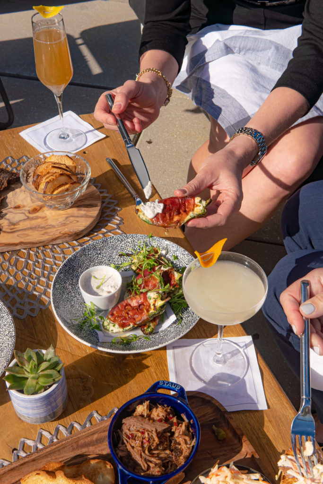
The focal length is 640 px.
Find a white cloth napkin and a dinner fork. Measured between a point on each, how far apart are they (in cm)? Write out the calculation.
White cloth napkin: pixel (226, 395), depth ≈ 81.4 cm
Dinner fork: pixel (305, 409), depth ≈ 74.7 cm
Offset across the image ≈ 8.4 cm
Depth offset = 81.4 − 74.7 = 6.7 cm
Distance = √(offset across the image² + depth offset²) = √(8.4² + 6.7²) = 10.7 cm
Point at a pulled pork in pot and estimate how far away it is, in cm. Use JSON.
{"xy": [154, 440], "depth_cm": 71.1}
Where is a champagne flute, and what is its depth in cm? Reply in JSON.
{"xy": [56, 74], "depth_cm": 115.9}
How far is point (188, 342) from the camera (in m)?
0.86
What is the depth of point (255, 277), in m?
0.83
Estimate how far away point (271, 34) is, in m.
1.23
